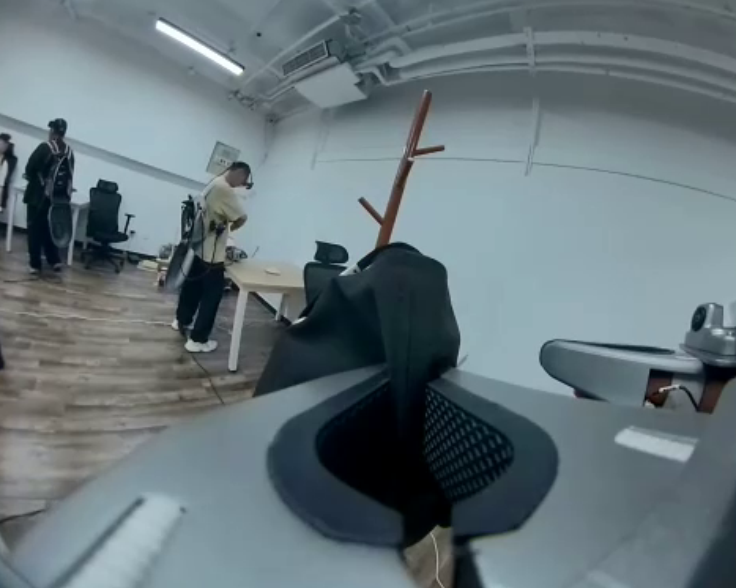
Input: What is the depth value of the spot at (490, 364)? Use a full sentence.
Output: The spot at (490, 364) has a depth from the camera of 1525 mm.
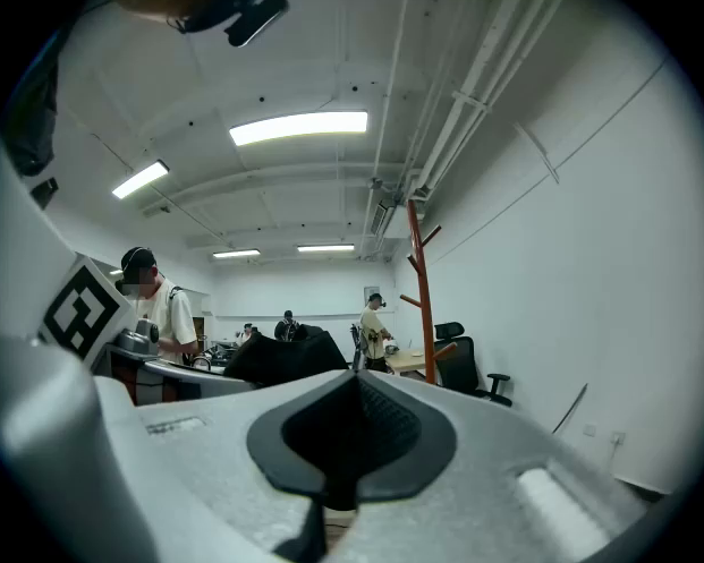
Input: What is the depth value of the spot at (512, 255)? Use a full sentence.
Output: The spot at (512, 255) has a depth from the camera of 1179 mm.
